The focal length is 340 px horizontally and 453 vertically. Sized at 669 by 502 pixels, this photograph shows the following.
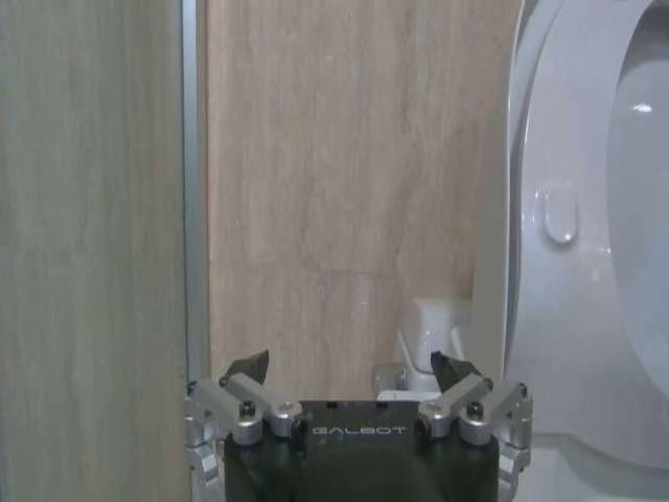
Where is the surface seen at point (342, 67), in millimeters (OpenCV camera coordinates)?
(5, -264, 638)

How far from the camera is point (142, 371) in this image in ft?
2.113

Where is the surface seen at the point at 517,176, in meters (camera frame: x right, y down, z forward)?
(0.170, -0.057, 0.325)

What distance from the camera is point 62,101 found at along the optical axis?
0.616 meters

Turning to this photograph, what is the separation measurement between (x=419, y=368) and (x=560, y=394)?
212 millimetres

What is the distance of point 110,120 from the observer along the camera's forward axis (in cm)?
61.7

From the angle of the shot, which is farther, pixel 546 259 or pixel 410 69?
pixel 410 69

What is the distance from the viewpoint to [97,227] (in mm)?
627

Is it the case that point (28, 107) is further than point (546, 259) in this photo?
Yes

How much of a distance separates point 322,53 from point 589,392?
56.2 cm

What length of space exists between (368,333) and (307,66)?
404 mm

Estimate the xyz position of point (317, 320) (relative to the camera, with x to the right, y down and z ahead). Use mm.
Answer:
(-44, 97, 683)

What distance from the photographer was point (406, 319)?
24.46 inches

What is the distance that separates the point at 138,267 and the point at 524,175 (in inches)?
24.96

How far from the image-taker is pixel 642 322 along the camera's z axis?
372mm

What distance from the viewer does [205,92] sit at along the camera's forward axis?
640 millimetres

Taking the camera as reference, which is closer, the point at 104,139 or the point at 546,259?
the point at 546,259

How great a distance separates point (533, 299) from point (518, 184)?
8.1cm

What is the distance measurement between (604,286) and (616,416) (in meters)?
0.105

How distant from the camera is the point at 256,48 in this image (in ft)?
2.088

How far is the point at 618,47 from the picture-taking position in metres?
0.338
